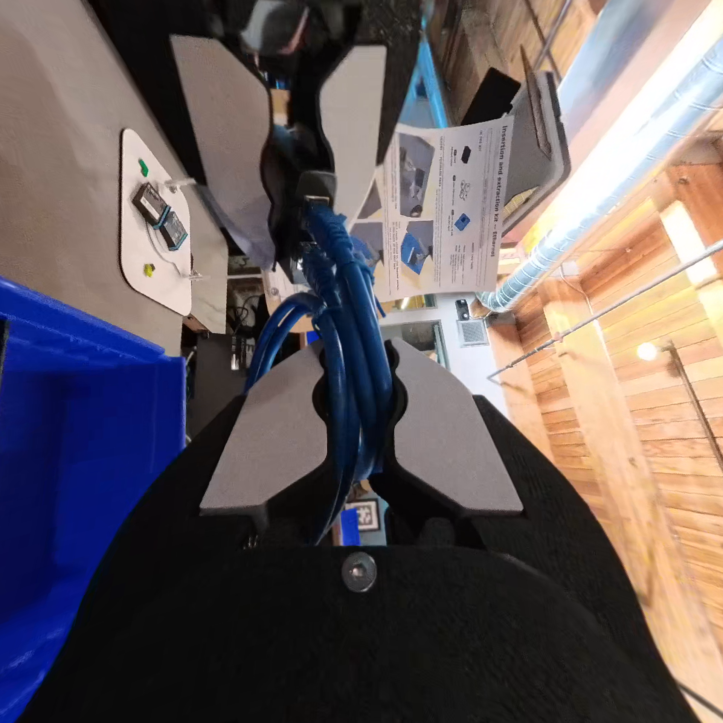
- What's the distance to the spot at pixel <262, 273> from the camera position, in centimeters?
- It's 47.7 cm away.
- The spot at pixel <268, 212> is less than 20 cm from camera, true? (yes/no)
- yes
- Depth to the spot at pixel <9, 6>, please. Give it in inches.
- 10.4 in from the camera.
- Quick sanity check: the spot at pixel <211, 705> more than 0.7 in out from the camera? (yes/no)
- yes
